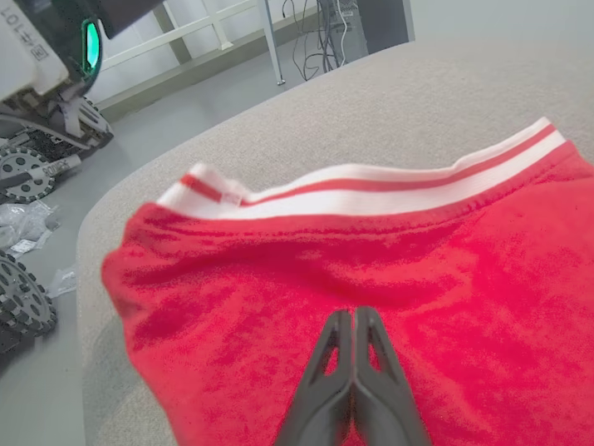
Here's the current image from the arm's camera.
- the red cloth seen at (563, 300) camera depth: 4.3 inches
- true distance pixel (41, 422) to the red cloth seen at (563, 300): 35.1 inches
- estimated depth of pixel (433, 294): 5.1 inches
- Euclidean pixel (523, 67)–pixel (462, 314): 11.8 inches
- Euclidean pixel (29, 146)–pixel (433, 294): 71.0 inches
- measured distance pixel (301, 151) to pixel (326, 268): 9.7 inches
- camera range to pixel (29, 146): 63.4 inches
